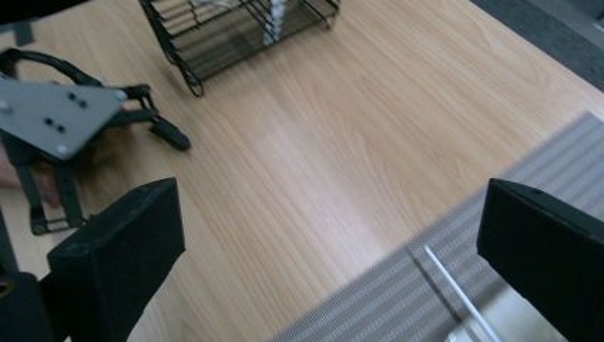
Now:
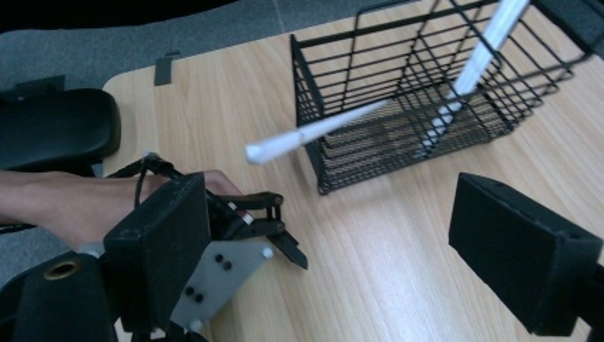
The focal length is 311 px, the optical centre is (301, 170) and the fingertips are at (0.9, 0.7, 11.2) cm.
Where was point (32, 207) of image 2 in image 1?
out of view
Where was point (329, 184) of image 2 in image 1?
[197, 79]
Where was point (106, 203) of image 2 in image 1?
out of view
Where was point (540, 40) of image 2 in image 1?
out of view
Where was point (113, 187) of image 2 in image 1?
out of view
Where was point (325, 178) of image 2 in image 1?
[190, 73]
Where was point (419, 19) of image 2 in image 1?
out of view
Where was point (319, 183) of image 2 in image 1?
[187, 81]
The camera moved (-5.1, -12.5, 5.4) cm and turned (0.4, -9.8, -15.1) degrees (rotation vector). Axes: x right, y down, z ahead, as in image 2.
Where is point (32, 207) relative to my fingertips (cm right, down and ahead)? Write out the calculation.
Same point in image 1: out of view, so can't triangulate
Depth ≈ 20.9 cm
Right of the camera ≈ -18.3 cm
Down from the camera ≈ 2.5 cm
Offset = (right, down, depth) − fingertips = (-18.3, 2.5, 20.9) − (0.9, 0.7, 11.2) = (-19.2, 1.8, 9.7) cm
Is that point where the fingertips would close? no
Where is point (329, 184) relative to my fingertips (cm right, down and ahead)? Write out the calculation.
Same point in image 1: (197, 79)
Lens distortion: small
With the camera's turn undone = (197, 79) rotated by (-0.4, 9.8, 15.1) degrees = (279, 68)
Parallax in y = 68 − 184 = -116 px
Pixels from centre = 68 − 170 = -102 px
Depth = (focal length × move down − pixels from centre × move ahead) / parallax = (311 × (-12.5) − (-102) × 5.4) / (-116) = (-3887.5 − (-550.8)) / (-116) = -3336.7 / (-116) = 28.8 cm
Right of the camera = (x − centre x) × depth / focal length = (329 − 301) × 28.8 / 311 = 2.6 cm
Down from the camera = (y − centre y) × depth / focal length = (184 − 170) × 28.8 / 311 = 1.3 cm
Offset = (right, down, depth) − fingertips = (2.6, 1.3, 28.8) − (0.9, 0.7, 11.2) = (1.7, 0.6, 17.6) cm
Is that point where the fingertips would close? no
